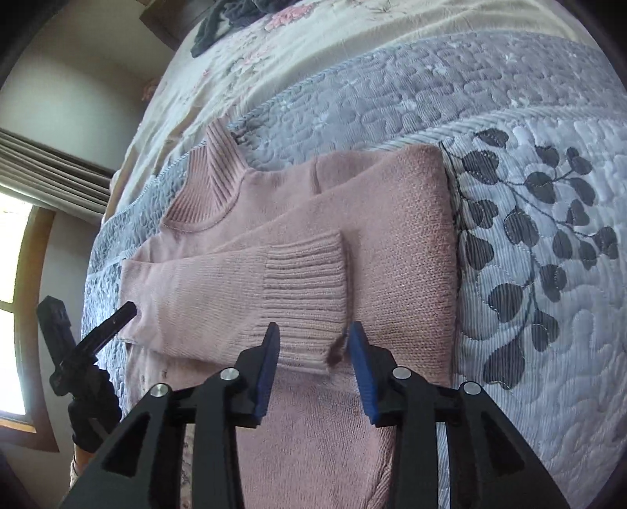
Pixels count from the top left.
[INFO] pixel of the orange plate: no orange plate visible
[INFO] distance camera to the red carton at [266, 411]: red carton not visible
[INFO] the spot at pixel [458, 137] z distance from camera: 13.4cm
